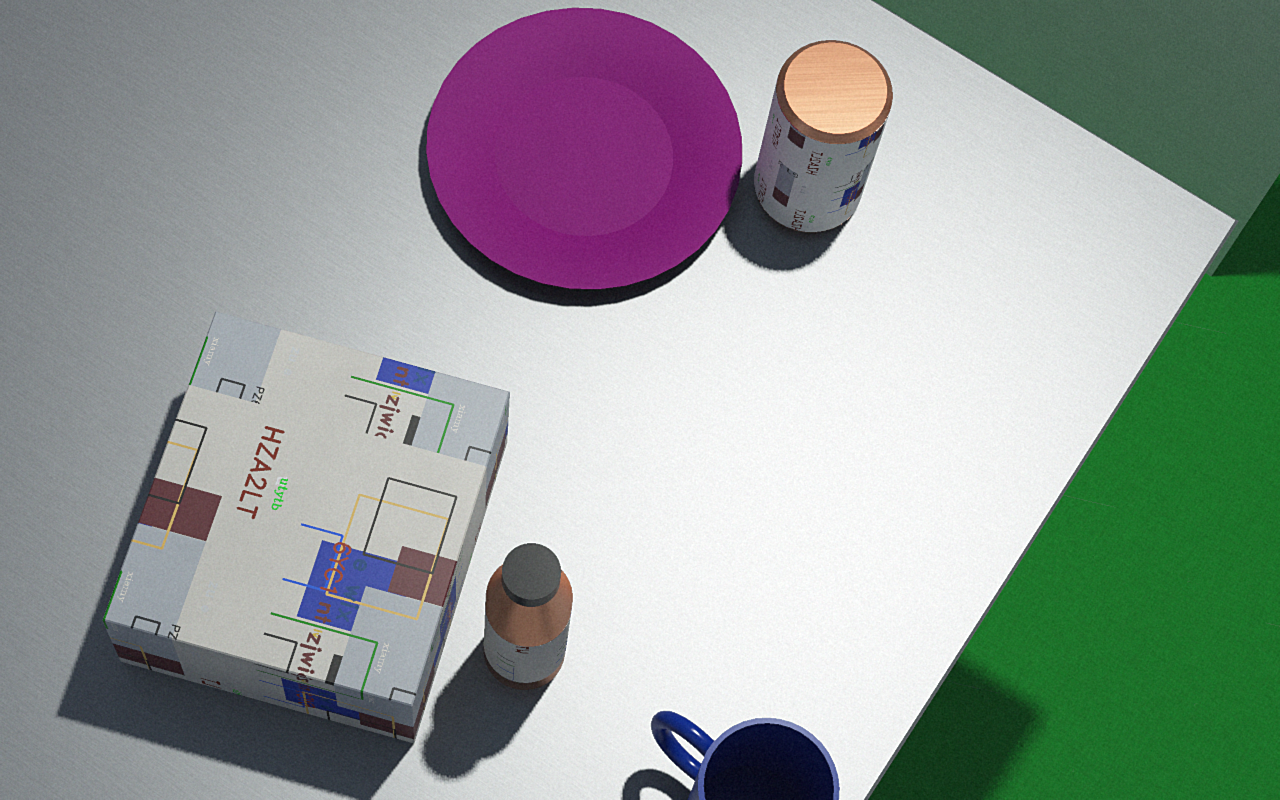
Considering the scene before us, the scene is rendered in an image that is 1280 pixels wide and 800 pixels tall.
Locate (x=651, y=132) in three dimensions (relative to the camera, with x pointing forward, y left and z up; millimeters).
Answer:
(1520, -7, 162)

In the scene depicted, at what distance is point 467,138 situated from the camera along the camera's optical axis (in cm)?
150.2

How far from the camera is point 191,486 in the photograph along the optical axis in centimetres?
133.6

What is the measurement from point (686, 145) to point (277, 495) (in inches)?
13.75

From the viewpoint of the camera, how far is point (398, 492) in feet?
4.41

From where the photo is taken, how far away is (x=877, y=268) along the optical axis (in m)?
1.50

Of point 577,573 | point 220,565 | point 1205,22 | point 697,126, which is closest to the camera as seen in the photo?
point 220,565

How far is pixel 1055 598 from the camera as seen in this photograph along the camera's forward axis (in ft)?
7.12

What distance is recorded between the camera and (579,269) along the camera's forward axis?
147.1 cm

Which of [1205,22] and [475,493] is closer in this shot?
[475,493]

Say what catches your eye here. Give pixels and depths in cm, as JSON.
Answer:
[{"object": "plate", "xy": [584, 148], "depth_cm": 151.2}, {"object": "box", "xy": [310, 527], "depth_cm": 133.2}]

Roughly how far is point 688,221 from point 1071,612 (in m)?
0.81

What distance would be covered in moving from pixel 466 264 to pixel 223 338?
0.574 feet

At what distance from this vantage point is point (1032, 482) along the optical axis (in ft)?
4.77

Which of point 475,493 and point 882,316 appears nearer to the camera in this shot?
point 475,493

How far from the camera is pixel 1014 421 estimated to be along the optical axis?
4.819ft

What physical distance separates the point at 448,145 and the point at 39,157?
0.24m

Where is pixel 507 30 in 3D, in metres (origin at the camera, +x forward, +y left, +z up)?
(1.524, 0.081, 0.225)
